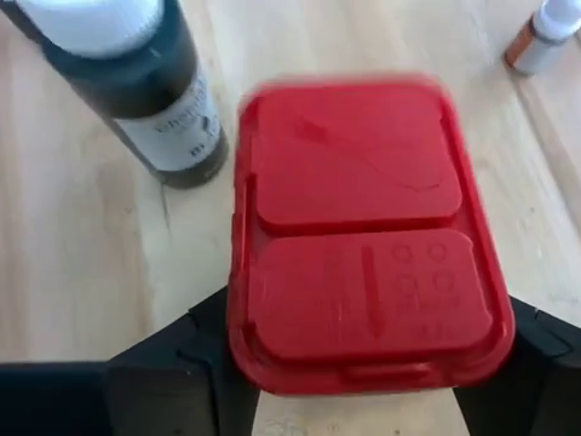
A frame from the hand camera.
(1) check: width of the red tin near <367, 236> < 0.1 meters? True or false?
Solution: true
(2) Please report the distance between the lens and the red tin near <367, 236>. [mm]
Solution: approximately 69 millimeters
